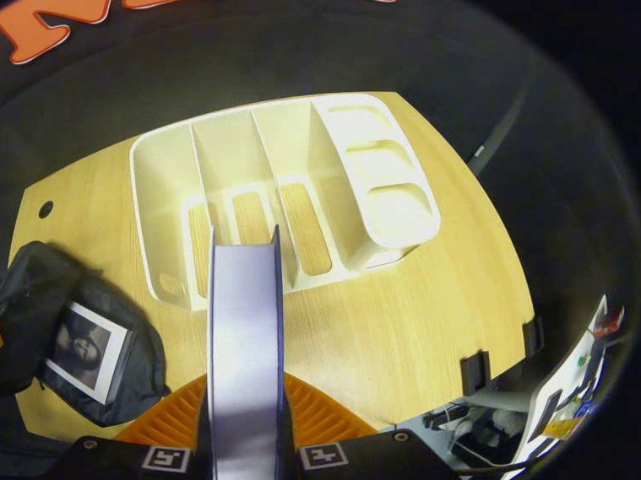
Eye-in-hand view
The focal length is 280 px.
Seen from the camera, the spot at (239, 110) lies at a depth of 27.8 cm.
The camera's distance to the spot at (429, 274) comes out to 39.0 cm.
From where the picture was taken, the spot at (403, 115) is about 55.2 cm away.
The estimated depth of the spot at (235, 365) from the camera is 10.8 cm.
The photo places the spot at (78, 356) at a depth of 25.2 cm.
